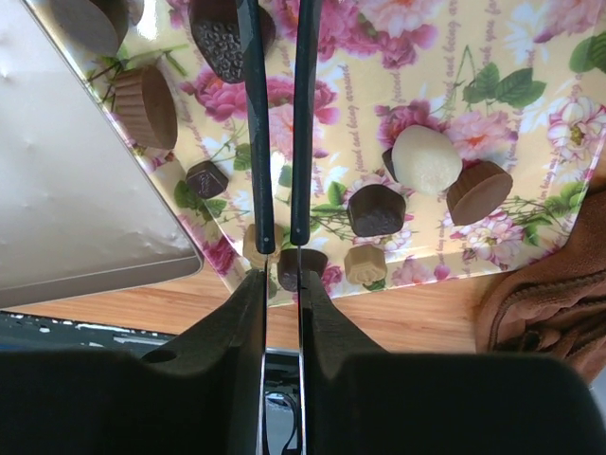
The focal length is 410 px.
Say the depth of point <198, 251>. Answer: 25.5 cm from the camera.
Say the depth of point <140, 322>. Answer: 33.9 cm from the camera.
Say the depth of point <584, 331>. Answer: 32.0 cm from the camera.
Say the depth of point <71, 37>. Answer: 14.8 cm from the camera.
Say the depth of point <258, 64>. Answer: 12.2 cm from the camera.
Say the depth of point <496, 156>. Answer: 21.0 cm from the camera.
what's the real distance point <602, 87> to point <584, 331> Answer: I'd say 22.4 cm.
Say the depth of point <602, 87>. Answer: Depth: 17.4 cm.
